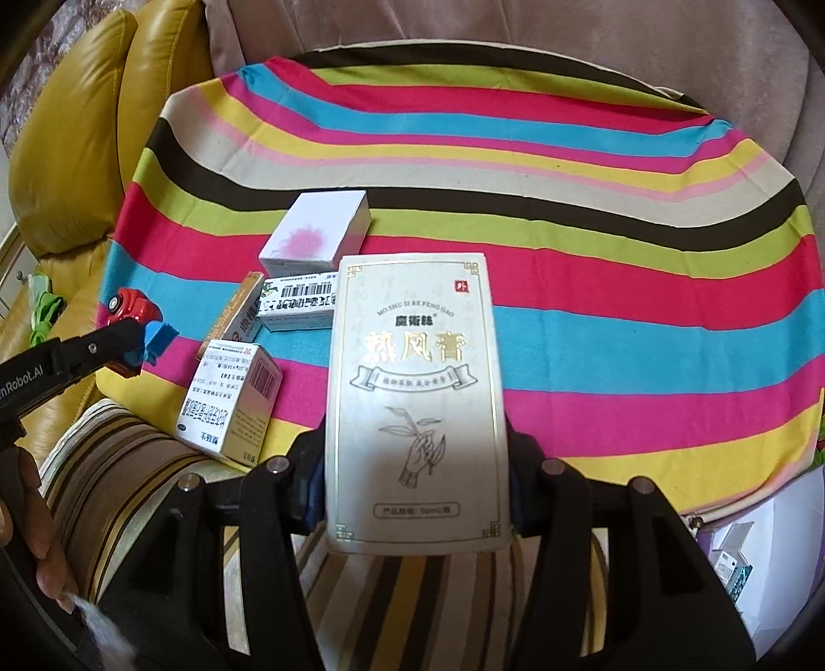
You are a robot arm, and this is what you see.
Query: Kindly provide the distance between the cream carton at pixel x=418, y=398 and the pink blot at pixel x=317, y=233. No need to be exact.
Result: around 0.18 m
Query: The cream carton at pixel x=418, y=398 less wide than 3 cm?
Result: no
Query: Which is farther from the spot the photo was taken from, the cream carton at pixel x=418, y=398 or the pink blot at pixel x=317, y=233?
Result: the pink blot
